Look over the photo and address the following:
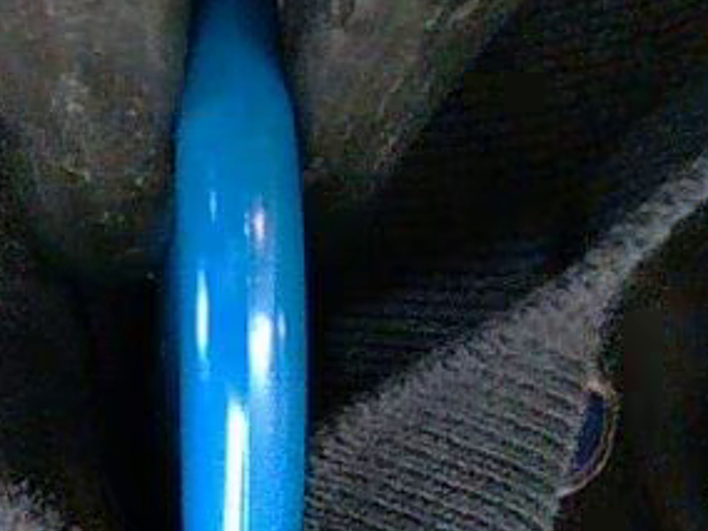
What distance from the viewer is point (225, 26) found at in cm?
6.5

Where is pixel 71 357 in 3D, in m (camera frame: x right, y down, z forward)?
(-0.025, 0.008, 0.086)

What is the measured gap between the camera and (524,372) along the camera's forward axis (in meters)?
0.076

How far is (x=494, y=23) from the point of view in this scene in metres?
0.062

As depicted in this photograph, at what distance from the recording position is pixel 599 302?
72 mm

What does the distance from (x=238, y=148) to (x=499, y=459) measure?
3.2cm

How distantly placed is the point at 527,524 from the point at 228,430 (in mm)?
25

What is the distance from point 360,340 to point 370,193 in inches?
0.55

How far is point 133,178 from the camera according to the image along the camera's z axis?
2.78 inches

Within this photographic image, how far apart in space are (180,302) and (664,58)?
38mm

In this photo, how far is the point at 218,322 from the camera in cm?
6.6

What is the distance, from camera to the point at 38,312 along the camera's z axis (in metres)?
0.083

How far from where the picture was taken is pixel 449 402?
7.7cm

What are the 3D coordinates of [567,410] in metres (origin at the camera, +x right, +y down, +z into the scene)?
(0.015, 0.011, 0.078)

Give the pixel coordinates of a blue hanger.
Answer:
(235, 360)
